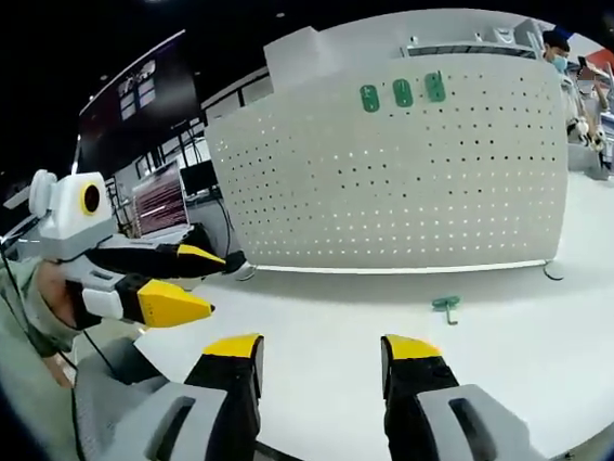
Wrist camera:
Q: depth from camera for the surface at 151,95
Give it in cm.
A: 49.8cm
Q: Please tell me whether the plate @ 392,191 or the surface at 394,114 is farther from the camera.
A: the plate @ 392,191
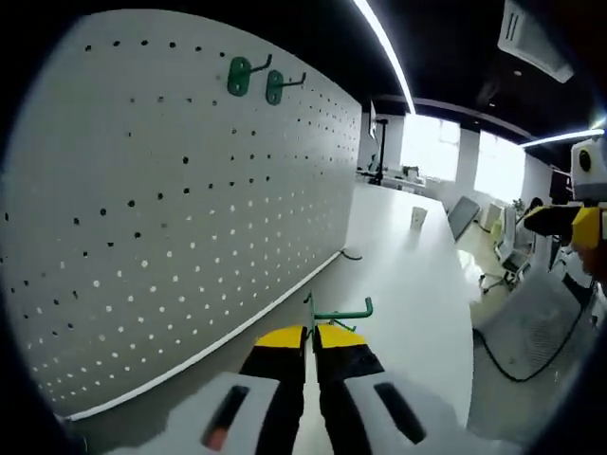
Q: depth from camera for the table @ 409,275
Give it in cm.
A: 42.9cm
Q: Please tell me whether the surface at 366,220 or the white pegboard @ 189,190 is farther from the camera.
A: the surface at 366,220
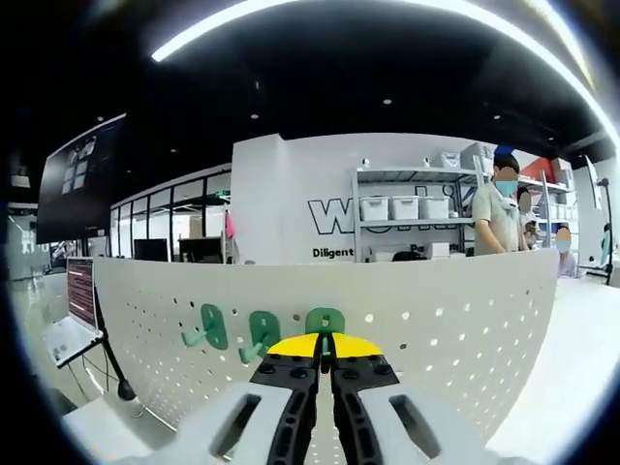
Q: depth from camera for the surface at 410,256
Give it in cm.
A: 236.1cm
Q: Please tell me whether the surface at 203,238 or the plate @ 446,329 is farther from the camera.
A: the surface at 203,238
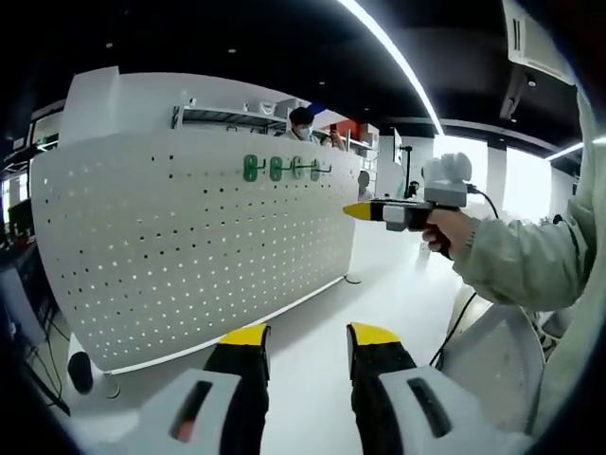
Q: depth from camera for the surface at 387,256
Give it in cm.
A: 79.4cm
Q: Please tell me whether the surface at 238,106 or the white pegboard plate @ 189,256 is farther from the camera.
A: the surface at 238,106
